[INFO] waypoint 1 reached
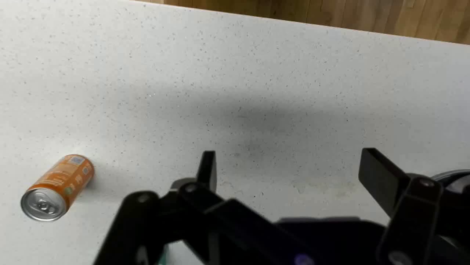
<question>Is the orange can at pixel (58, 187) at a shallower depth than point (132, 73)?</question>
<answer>Yes</answer>
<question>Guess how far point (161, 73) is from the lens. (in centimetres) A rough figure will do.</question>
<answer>42</answer>
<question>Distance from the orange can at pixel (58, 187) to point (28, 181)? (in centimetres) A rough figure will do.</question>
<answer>14</answer>
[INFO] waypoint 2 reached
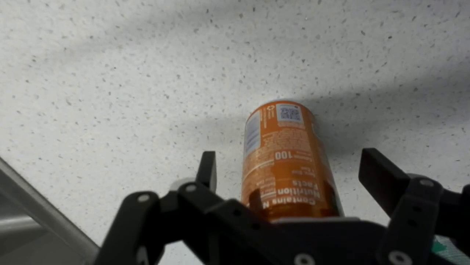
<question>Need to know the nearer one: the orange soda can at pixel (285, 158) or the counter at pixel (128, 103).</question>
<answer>orange soda can</answer>
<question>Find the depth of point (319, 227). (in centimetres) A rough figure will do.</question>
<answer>9</answer>
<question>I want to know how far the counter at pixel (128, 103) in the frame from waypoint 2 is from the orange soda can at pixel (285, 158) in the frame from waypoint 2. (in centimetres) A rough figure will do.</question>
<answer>13</answer>
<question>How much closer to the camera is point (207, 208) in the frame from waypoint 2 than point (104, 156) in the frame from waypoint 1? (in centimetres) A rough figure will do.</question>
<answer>35</answer>
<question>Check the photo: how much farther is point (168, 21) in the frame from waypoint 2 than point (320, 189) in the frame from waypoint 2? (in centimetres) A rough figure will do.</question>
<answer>3</answer>
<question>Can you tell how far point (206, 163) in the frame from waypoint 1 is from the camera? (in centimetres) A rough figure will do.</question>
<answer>14</answer>
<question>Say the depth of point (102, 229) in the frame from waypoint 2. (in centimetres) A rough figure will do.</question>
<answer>32</answer>
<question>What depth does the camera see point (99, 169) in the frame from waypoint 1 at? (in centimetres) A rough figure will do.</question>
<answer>46</answer>
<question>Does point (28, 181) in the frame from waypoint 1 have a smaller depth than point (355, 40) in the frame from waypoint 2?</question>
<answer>No</answer>
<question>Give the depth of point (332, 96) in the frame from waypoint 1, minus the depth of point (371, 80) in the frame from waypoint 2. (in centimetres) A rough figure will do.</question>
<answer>28</answer>
